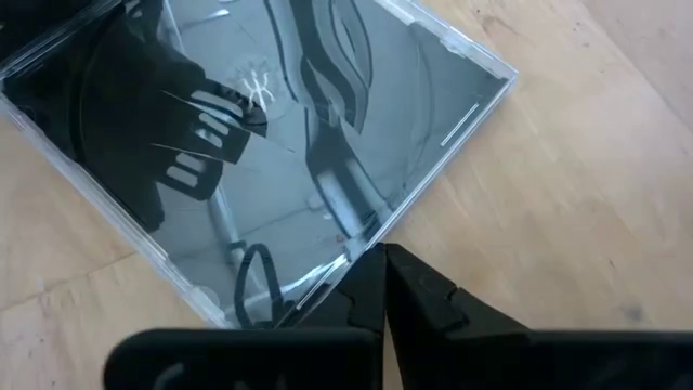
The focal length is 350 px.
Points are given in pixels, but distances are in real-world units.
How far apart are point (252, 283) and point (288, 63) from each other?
9.0 cm

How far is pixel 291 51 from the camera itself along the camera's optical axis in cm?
14.9

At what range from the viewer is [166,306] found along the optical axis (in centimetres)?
12.1

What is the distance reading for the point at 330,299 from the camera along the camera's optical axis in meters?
0.069

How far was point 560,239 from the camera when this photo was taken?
0.128 metres

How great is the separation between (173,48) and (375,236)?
0.118 metres

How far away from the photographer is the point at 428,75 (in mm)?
147

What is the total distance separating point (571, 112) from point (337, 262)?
11.4cm

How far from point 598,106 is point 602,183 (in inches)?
1.35

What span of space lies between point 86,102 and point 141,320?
93 mm

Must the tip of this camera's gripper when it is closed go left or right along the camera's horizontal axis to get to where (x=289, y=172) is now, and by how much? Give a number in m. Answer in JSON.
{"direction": "left", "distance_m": 0.033}

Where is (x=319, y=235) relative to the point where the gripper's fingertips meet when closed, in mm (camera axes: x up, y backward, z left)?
(4, -19, 21)

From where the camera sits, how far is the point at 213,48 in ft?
0.490

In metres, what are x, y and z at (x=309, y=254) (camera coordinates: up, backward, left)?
(-0.021, -0.126, 0.014)

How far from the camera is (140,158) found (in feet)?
0.448

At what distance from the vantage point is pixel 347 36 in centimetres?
15.0

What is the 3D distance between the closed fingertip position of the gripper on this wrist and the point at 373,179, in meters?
0.035

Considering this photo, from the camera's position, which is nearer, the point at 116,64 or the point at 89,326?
the point at 89,326

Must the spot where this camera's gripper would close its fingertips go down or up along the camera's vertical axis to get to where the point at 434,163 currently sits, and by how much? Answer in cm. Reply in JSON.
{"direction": "up", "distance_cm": 3.1}

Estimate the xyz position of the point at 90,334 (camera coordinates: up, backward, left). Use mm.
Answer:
(-48, -120, 90)

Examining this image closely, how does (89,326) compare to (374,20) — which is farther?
(374,20)

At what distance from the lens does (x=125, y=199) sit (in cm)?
13.1

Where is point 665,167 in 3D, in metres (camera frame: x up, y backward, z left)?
(0.012, -0.137, -0.125)

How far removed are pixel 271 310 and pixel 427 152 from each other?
82mm
